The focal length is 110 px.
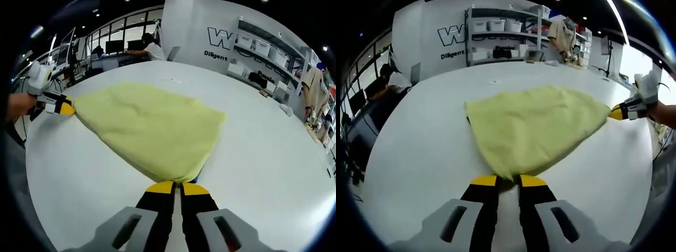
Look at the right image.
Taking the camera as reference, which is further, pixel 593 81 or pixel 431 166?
pixel 593 81

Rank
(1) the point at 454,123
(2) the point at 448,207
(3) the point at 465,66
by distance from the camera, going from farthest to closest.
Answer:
(3) the point at 465,66 → (1) the point at 454,123 → (2) the point at 448,207

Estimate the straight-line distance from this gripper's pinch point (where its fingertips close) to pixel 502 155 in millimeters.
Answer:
17

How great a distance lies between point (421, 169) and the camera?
120 mm

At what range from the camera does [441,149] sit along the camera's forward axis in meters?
0.154

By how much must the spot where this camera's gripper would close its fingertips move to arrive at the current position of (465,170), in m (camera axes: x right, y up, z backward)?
(-0.056, -0.007, -0.006)

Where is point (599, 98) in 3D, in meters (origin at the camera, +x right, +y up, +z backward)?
(0.366, 0.113, -0.337)

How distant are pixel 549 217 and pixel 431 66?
2.668 m

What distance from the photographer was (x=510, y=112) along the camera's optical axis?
21.0cm

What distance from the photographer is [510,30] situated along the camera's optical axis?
5.041 feet

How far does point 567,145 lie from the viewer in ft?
0.484

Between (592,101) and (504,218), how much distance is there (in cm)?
34.8

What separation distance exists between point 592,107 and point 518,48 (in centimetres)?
239.9

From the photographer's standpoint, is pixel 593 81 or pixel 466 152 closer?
pixel 466 152

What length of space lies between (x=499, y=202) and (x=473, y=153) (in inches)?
3.07

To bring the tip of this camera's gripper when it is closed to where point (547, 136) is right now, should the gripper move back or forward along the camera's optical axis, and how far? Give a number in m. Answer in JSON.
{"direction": "forward", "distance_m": 0.036}

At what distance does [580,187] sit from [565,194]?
0.079 ft

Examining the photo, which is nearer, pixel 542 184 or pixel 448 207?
pixel 448 207

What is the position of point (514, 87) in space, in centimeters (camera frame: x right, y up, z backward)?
(1.3, 12.7, -35.4)

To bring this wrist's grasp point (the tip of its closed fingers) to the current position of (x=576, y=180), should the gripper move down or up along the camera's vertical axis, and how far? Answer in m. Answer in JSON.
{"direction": "down", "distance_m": 0.020}

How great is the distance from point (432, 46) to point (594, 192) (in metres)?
2.754

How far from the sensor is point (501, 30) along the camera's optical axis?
146.3 cm

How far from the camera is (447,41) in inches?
60.43

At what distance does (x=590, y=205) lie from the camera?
3.24 inches

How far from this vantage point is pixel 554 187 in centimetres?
11.0

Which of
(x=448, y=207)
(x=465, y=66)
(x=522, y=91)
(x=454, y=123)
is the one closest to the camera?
(x=448, y=207)

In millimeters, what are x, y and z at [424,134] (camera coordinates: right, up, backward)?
(-176, -17, -179)
